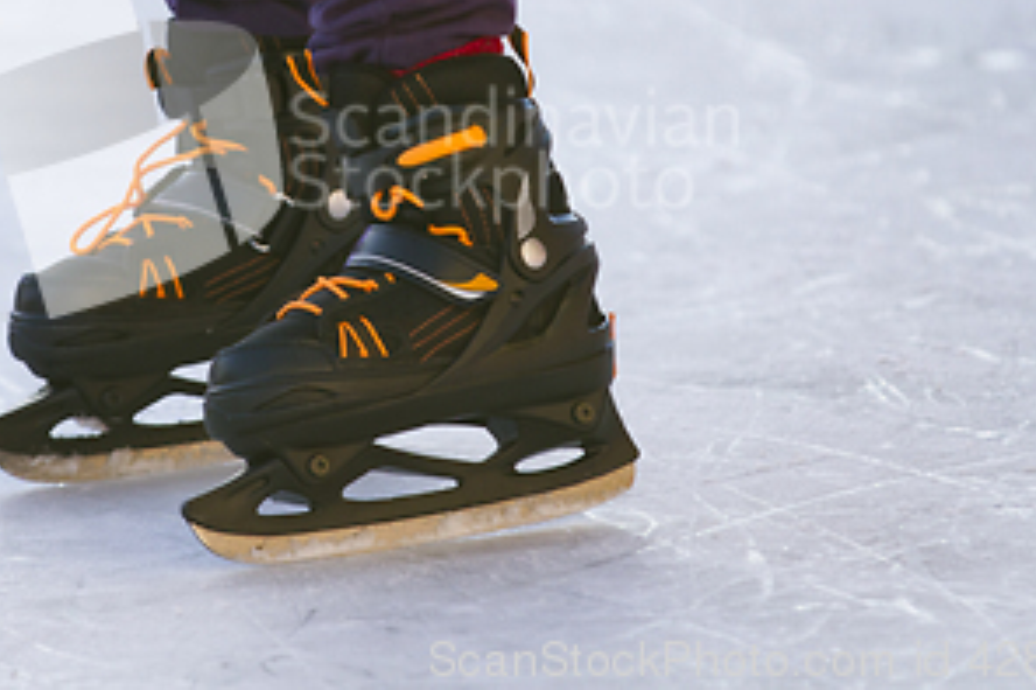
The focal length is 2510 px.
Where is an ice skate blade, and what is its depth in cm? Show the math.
Position in the image: (418, 527)
Endpoints: (208, 548), (628, 488)
Size in pixels = √((628 - 208)² + (548 - 488)²) = 424 px
Physical size ≈ 25.6 cm
Depth = focal length × physical size / size in pixels = 2510 × 25.6 / 424 = 151.5 cm
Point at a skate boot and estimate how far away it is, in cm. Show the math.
Position in the image: (428, 337)
Endpoints: (337, 555), (519, 36)
Size in pixels = √((519 - 337)² + (555 - 36)²) = 550 px
Physical size ≈ 33.6 cm
Depth = focal length × physical size / size in pixels = 2510 × 33.6 / 550 = 153.3 cm
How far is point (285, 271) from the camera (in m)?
1.697
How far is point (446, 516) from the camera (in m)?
1.509
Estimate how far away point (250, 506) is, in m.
1.494
